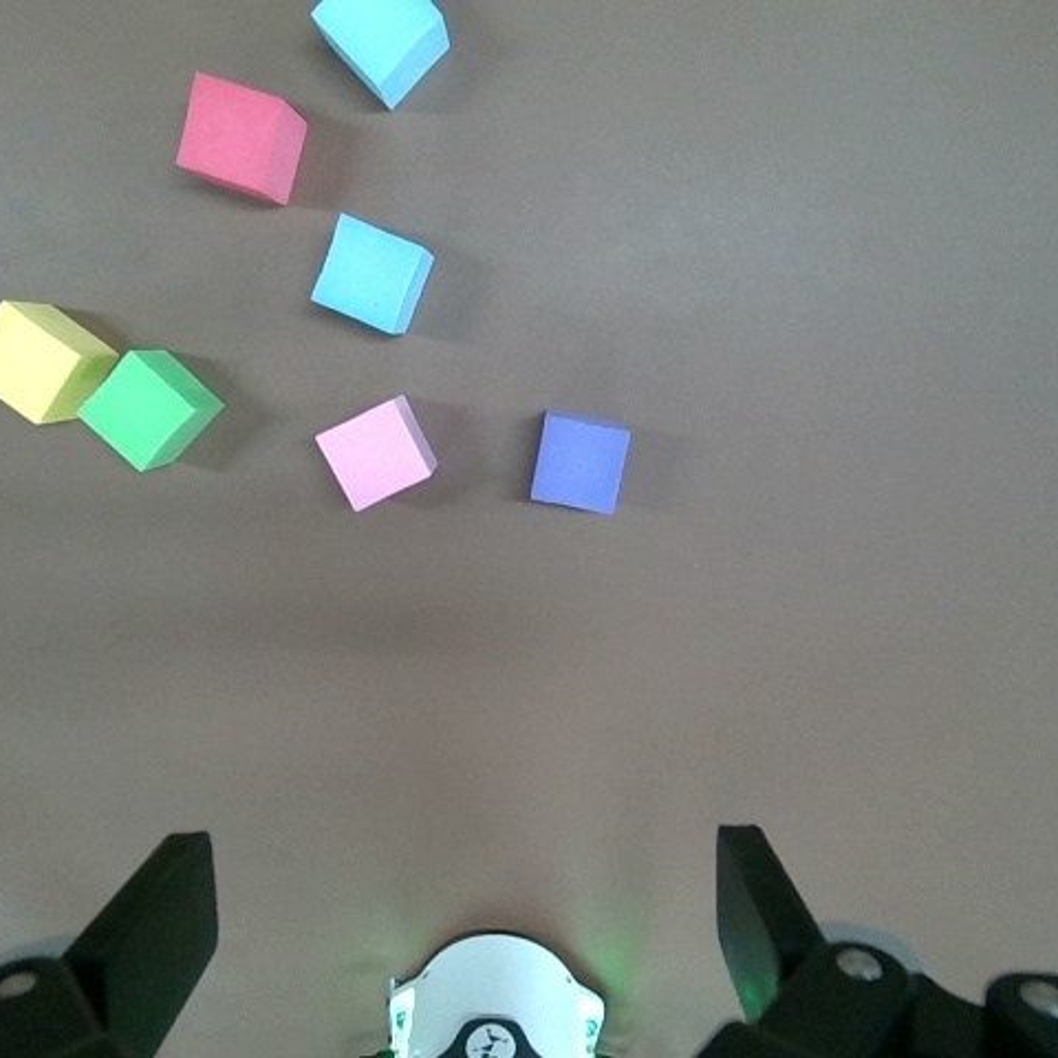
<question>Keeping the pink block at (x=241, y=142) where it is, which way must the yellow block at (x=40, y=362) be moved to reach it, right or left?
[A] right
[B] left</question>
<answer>[A] right</answer>
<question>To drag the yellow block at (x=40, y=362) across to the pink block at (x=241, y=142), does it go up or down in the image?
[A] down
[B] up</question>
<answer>[B] up</answer>
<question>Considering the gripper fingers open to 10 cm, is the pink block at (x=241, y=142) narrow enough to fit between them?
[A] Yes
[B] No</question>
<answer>[A] Yes</answer>
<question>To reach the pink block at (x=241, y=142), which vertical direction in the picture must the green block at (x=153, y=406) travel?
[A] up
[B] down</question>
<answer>[A] up</answer>
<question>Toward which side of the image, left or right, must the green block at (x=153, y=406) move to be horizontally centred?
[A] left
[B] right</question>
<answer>[B] right</answer>
